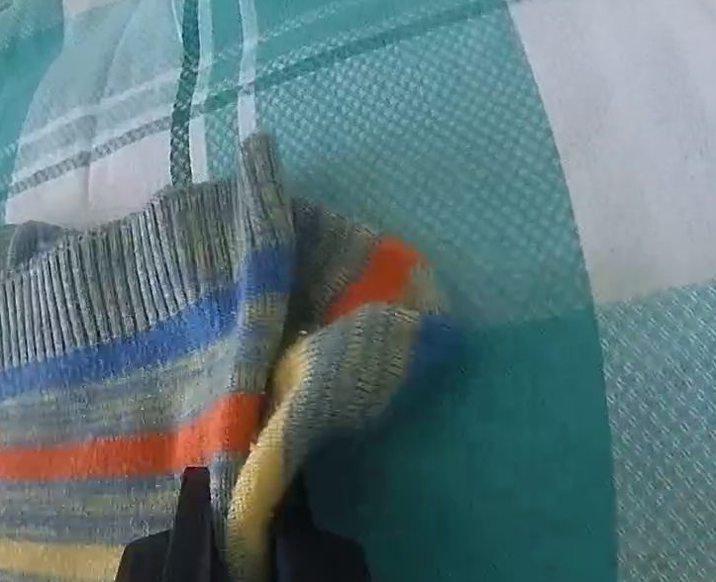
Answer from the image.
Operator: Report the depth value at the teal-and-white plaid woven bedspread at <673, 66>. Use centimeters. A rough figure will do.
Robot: 11 cm
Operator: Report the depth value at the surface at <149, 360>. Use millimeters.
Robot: 131 mm
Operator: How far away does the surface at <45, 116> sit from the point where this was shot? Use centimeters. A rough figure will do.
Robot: 20 cm
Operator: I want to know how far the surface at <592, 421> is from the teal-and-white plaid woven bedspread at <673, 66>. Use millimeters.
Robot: 74 mm
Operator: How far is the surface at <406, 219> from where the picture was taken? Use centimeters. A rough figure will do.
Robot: 12 cm
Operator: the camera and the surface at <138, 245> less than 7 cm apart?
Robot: no
